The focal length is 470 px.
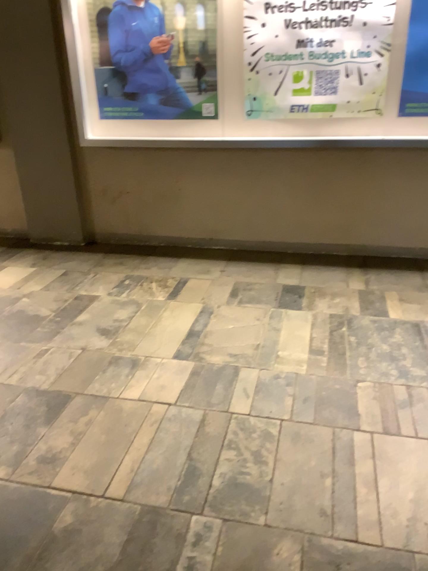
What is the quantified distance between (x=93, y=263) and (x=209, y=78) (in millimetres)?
1449

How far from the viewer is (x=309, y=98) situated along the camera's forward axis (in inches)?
114

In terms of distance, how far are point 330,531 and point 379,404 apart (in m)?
0.62

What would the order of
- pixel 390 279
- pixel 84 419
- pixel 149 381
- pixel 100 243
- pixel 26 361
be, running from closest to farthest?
pixel 84 419 → pixel 149 381 → pixel 26 361 → pixel 390 279 → pixel 100 243

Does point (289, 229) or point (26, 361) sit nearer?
point (26, 361)

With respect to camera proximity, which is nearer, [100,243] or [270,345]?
[270,345]

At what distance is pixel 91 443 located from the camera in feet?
5.34

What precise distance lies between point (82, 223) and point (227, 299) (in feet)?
5.04

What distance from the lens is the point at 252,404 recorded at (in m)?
1.81

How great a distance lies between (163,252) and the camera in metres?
3.43

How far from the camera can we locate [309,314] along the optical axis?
97.4 inches

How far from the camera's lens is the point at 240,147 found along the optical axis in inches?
123

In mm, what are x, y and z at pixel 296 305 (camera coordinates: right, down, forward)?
(457, 144, 2574)

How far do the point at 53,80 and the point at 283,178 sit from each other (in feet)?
5.58

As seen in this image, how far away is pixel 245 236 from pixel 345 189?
29.9 inches

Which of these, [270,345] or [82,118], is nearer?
[270,345]

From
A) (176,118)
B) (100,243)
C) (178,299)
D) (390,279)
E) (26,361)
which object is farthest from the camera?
(100,243)

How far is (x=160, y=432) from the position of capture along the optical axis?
167cm

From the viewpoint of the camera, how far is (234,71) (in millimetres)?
2926

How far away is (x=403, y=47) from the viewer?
105 inches

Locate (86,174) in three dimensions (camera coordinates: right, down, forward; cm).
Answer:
(-94, -78, 348)

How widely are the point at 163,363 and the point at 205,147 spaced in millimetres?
1691

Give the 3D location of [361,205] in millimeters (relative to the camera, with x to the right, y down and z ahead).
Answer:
(981, -490, 3111)
